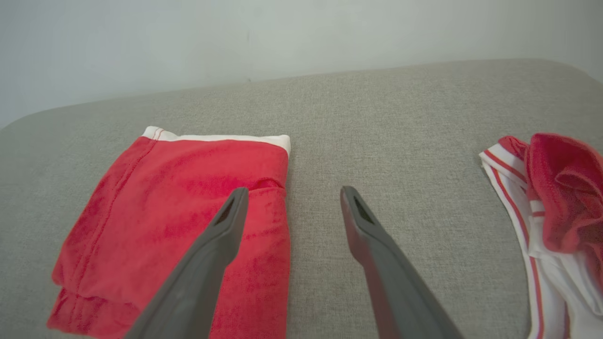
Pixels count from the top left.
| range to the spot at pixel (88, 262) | 146mm. |
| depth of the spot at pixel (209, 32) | 439mm. |
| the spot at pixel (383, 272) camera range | 68mm. |
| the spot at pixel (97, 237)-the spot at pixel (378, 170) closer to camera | The spot at pixel (97, 237). |
